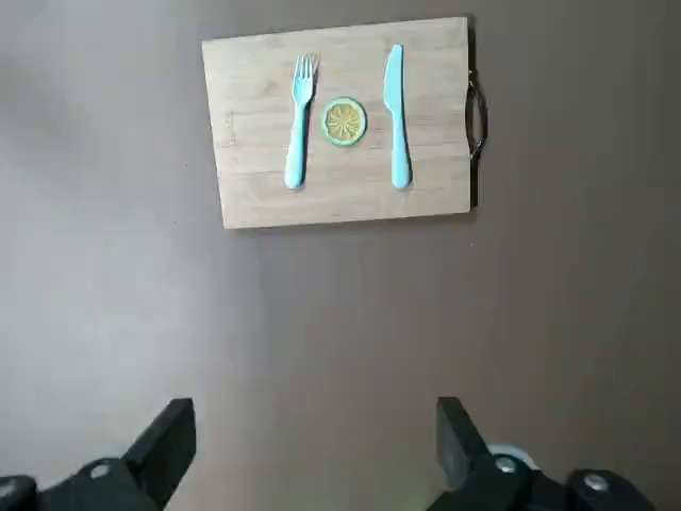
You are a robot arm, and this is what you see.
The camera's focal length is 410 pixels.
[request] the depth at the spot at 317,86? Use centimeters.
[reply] 52.8 centimeters
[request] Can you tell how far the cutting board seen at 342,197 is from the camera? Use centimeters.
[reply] 55.2 centimeters
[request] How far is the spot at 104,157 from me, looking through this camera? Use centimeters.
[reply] 56.8 centimeters
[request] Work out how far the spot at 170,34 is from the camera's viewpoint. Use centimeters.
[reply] 53.3 centimeters
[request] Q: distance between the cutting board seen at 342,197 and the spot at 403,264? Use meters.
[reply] 0.127 meters
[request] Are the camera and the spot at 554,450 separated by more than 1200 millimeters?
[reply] no
